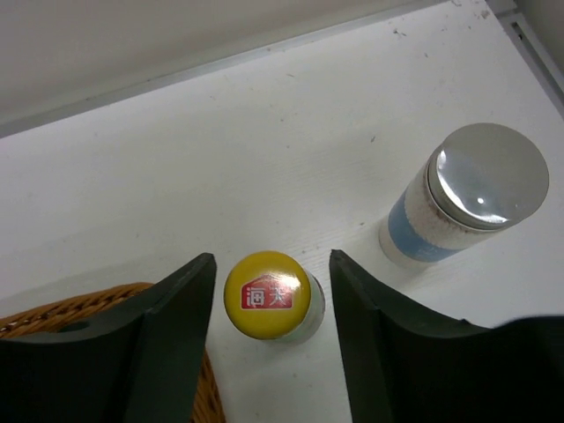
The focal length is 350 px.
* **gripper lateral delta to the silver-lidded jar at pixel x=482, y=182:** 4.3 in right.
* **the wicker tray at pixel x=49, y=317 L/R of the fingertips:** Left.
* **the silver-lidded jar at pixel x=482, y=182 axial distance ahead of gripper:** 1.8 in.
* **the wicker tray at pixel x=49, y=317 distance from lens:** 10.3 in.
